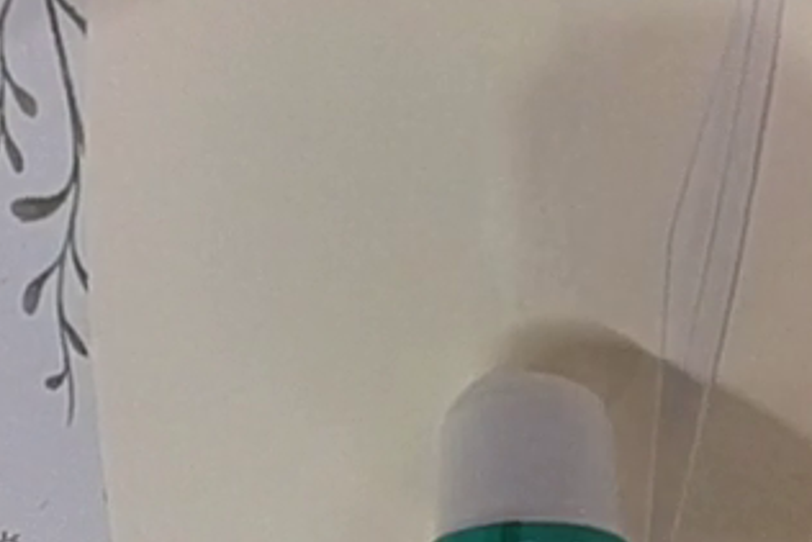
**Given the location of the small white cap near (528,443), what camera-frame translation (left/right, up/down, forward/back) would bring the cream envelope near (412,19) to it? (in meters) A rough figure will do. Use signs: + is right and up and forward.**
+0.01, -0.05, -0.01

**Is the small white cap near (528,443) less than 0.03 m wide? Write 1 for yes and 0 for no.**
1

